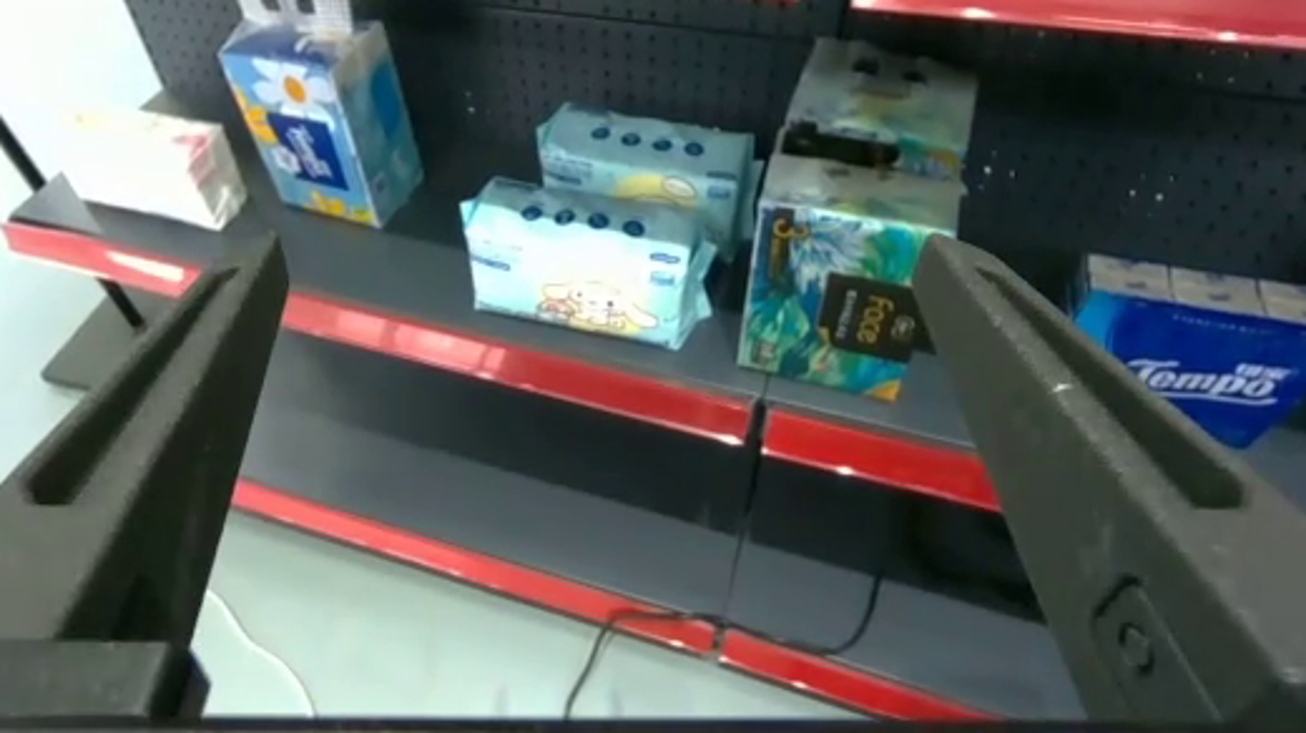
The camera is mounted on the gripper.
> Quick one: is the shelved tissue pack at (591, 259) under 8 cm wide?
no
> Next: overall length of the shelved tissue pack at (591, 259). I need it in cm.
approximately 20 cm
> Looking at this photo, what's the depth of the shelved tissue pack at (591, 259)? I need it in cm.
approximately 69 cm
